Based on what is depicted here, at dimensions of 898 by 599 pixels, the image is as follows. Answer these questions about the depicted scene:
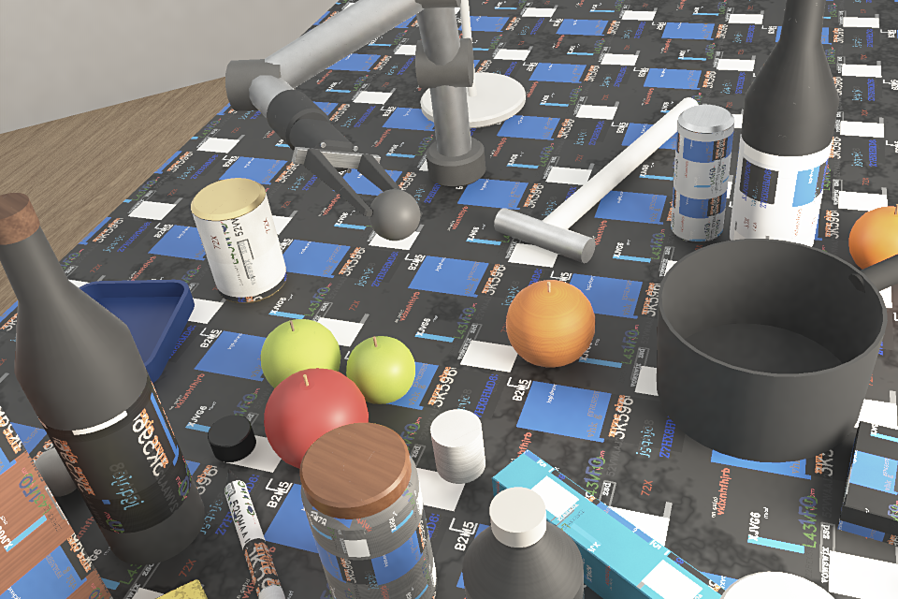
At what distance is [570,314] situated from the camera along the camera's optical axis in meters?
0.769

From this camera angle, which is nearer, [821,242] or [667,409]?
[667,409]

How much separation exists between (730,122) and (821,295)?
0.192m

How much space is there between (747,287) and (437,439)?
31.5 centimetres

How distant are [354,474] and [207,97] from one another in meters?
2.726

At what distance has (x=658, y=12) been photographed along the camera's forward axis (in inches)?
55.27

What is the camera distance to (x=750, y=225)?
2.708ft

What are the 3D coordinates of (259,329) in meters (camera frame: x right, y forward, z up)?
(-0.188, 0.897, -0.030)

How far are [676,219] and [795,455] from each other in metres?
0.308

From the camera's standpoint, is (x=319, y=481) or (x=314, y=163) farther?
(x=314, y=163)

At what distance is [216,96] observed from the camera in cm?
304.9

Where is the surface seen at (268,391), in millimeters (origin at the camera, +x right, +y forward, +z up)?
(-164, 826, -84)

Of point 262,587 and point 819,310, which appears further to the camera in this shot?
point 819,310

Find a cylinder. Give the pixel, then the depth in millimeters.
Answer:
(458,445), 694 millimeters

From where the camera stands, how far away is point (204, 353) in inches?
34.55

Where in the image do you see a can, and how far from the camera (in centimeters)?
(702, 172), 87.8 centimeters

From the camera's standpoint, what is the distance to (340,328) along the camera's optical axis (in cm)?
88.6

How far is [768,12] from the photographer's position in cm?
136.2

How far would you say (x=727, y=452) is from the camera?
2.340 feet
